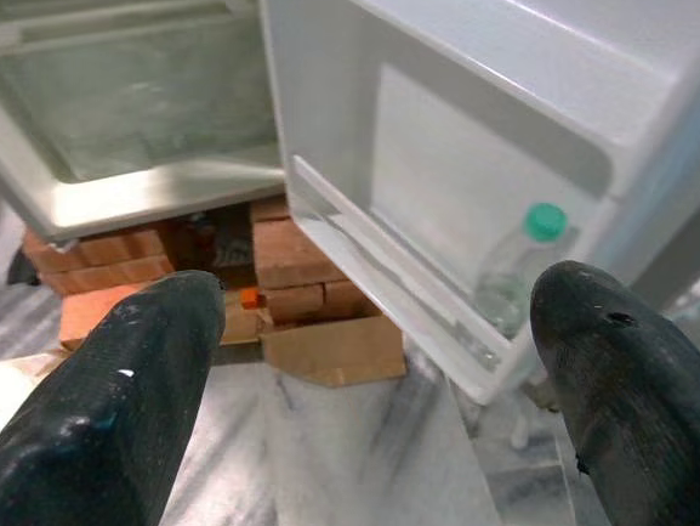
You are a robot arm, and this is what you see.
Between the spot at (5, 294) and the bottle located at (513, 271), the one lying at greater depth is the spot at (5, 294).
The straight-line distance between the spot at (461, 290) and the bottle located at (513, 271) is 3.7 in.
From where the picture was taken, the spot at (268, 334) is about 30.9 in away.
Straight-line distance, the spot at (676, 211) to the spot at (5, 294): 40.4 in.
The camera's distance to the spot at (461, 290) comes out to 20.2 in.
